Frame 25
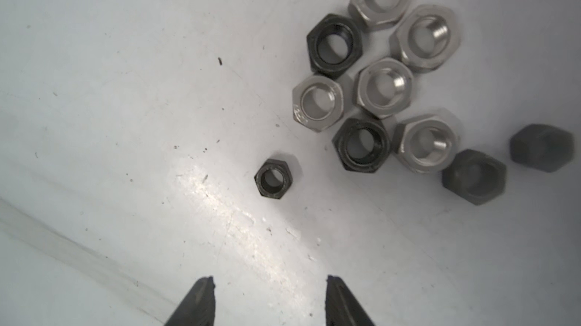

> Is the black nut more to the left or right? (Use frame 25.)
right
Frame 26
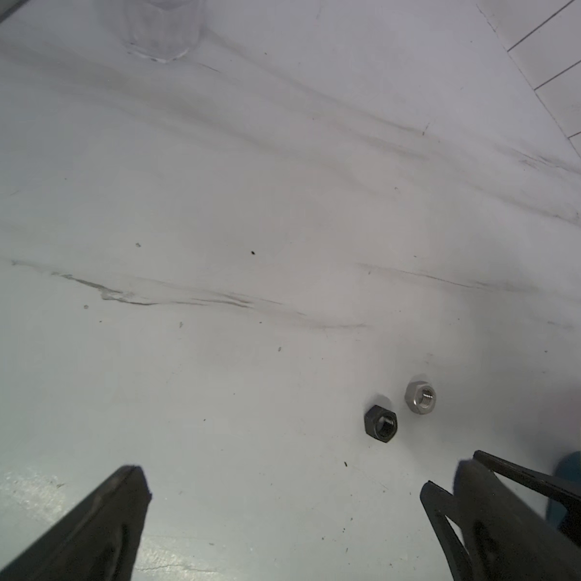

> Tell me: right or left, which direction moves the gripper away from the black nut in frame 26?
left
